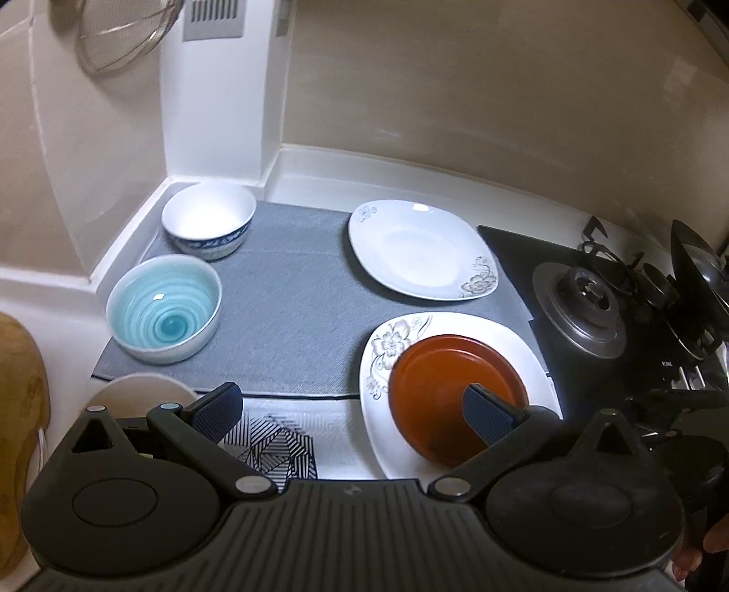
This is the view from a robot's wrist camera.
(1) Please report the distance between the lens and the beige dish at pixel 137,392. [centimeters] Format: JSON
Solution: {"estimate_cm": 24.0}
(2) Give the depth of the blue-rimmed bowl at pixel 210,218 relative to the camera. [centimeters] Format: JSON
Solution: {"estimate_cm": 42.2}
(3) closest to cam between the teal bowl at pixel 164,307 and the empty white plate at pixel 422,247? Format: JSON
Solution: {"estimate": "teal bowl"}
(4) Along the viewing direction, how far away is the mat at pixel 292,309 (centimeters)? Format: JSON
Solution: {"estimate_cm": 37.7}
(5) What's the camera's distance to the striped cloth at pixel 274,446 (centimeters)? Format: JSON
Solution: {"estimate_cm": 27.0}
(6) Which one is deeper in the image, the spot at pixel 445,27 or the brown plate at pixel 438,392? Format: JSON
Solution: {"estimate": "spot at pixel 445,27"}
